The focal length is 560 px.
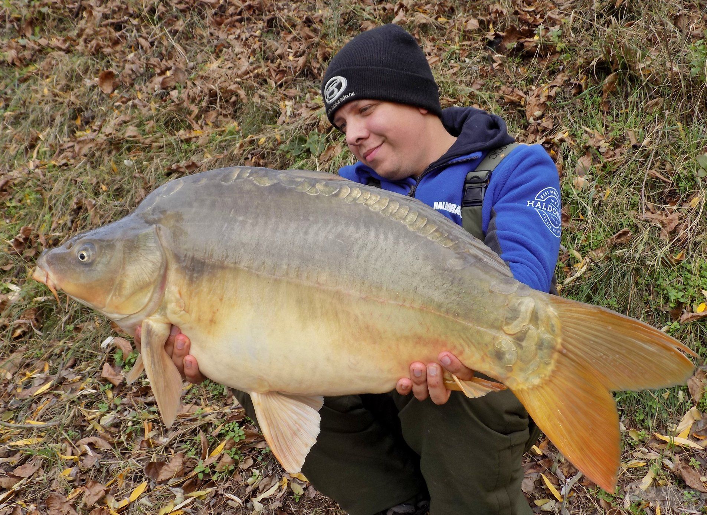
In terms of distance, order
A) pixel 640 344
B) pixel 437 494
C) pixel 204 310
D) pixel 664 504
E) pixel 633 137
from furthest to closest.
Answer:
pixel 633 137
pixel 664 504
pixel 437 494
pixel 204 310
pixel 640 344

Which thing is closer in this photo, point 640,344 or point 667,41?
point 640,344

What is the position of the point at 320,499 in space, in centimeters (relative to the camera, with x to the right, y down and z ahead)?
(-14, 101, 235)

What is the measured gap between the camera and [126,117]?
4430 millimetres

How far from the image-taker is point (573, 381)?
1267mm

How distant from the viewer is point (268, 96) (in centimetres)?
418

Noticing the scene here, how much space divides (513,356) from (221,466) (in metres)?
1.72

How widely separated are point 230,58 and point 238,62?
12 cm

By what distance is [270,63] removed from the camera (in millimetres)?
4453

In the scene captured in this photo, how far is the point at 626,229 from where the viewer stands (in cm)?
276

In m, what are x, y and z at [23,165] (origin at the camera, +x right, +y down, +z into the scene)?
(-2.69, -0.75, 4.59)

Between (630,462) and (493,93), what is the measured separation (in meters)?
2.27

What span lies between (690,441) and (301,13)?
4054mm

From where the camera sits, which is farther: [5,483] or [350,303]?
[5,483]

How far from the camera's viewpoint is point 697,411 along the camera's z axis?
2.32 metres

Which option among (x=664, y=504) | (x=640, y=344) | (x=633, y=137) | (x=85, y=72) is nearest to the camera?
(x=640, y=344)

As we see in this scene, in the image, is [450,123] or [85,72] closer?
[450,123]

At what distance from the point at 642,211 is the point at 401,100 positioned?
1.51 metres

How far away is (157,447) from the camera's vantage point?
8.83 feet

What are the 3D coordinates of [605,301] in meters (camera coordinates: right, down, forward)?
(1.19, 0.21, 2.66)

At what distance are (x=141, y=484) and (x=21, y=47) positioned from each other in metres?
4.99

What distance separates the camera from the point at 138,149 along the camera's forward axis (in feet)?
13.9

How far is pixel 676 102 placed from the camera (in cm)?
303
